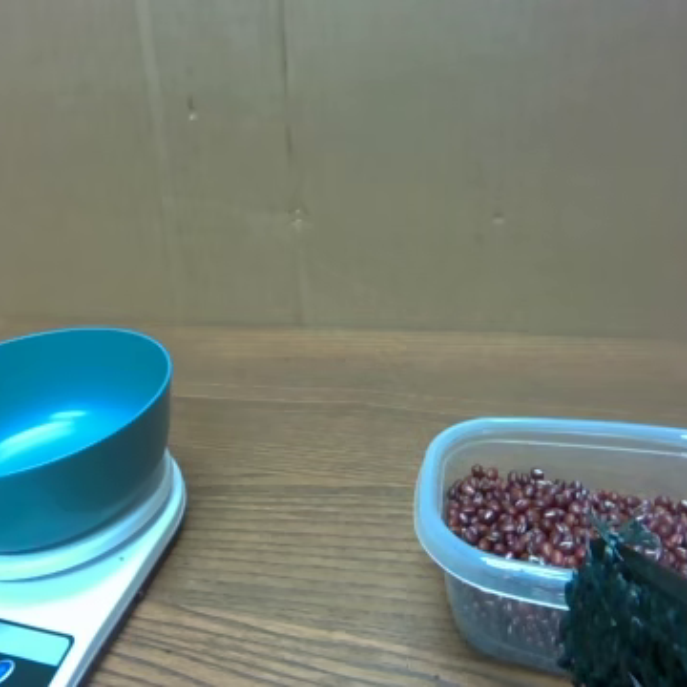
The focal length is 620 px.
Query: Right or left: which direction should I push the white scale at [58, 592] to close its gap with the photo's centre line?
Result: right
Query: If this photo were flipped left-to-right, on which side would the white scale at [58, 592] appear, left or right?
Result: right
